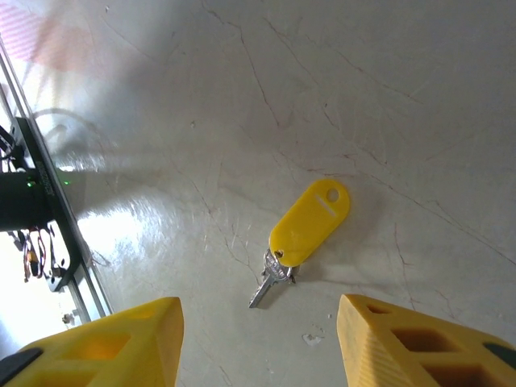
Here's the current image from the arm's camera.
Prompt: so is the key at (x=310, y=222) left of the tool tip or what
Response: nope

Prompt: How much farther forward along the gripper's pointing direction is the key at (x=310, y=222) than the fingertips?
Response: 57 millimeters

